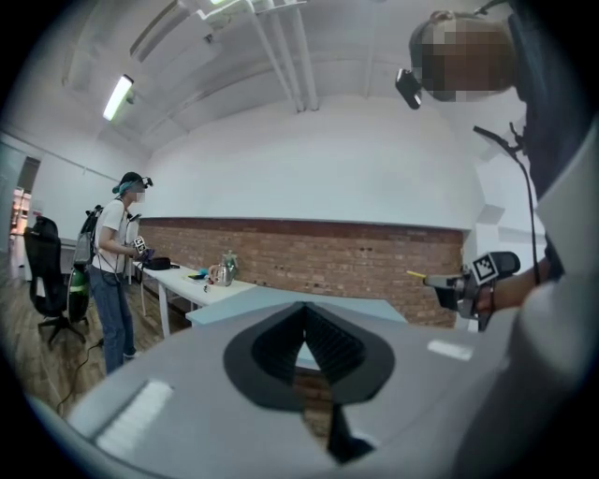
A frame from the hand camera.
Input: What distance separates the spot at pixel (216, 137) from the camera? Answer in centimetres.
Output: around 159 centimetres
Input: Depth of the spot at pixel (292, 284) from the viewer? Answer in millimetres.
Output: around 1268 millimetres
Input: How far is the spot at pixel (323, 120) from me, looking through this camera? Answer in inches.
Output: around 50 inches
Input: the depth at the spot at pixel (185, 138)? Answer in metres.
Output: around 1.82 metres
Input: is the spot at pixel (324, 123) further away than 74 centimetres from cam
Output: yep
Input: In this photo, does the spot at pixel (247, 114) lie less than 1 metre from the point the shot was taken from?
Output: nope
